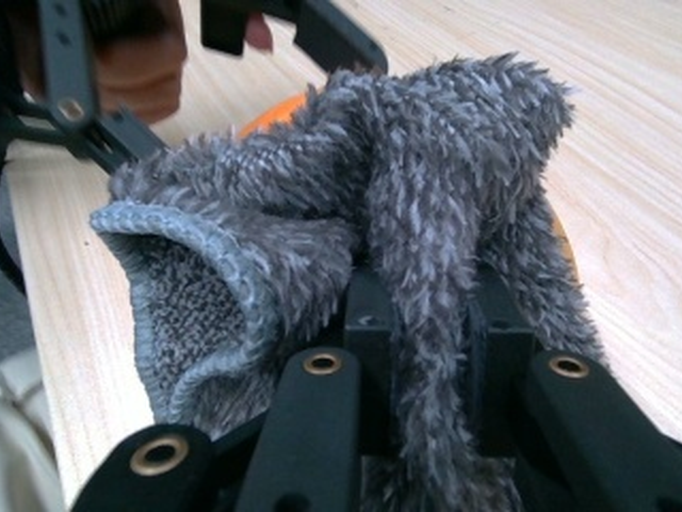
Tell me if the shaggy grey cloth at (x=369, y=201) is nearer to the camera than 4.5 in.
Yes
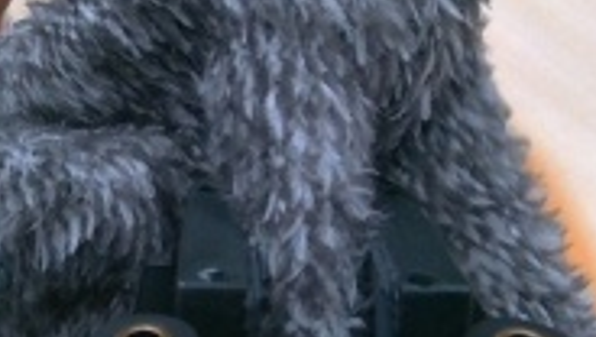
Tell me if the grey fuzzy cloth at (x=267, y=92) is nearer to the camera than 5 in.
Yes
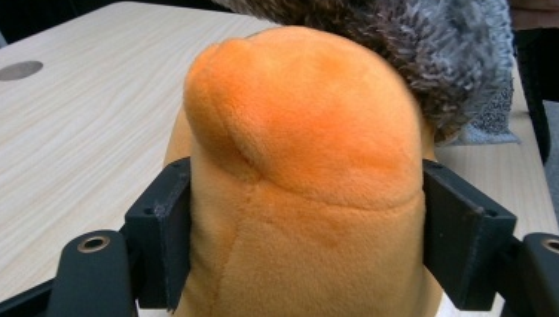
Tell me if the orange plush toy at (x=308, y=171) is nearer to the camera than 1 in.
No
